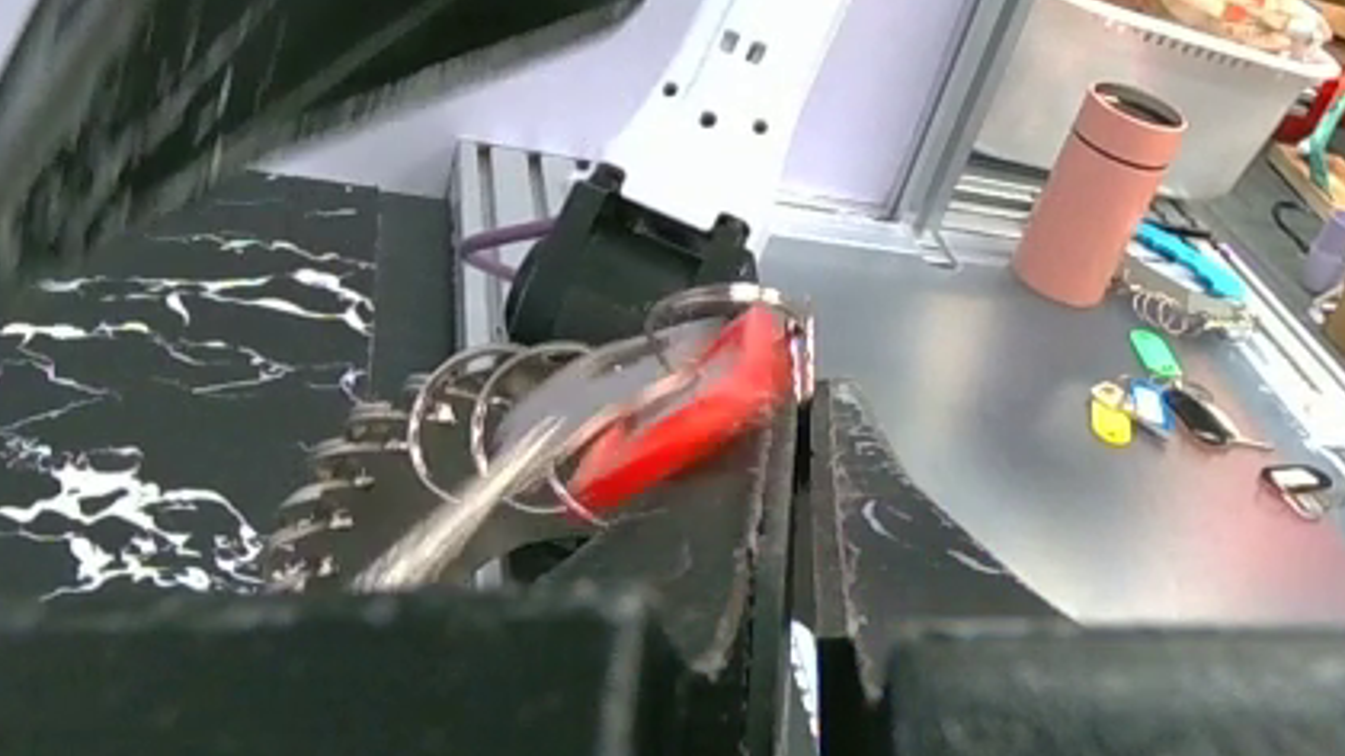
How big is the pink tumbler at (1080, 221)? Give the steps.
Physical size ~ 14.3 cm
Edge pixels: (1044, 295), (1145, 95)
Apparent size = sqrt((1145 - 1044)**2 + (295 - 95)**2) = 224 px
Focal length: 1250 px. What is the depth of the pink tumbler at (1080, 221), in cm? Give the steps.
Depth = focal length * physical size / apparent size = 1250 * 14.3 / 224 = 79.8 cm
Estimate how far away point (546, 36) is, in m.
0.154
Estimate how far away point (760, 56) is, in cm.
44.7
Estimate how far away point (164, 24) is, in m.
0.113
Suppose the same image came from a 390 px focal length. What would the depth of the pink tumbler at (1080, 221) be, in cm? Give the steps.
Depth = focal length * physical size / apparent size = 390 * 14.3 / 224 = 24.9 cm
